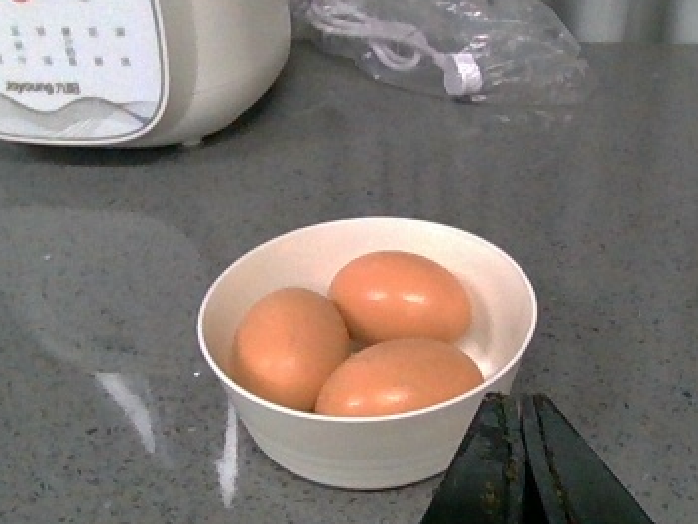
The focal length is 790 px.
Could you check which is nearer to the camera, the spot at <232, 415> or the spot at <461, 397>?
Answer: The spot at <461, 397>.
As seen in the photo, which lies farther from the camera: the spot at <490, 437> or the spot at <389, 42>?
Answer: The spot at <389, 42>.
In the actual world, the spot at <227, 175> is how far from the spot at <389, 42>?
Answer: 8.0 in.
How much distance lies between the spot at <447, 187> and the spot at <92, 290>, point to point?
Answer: 7.8 in.
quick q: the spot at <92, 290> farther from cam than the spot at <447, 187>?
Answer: No.
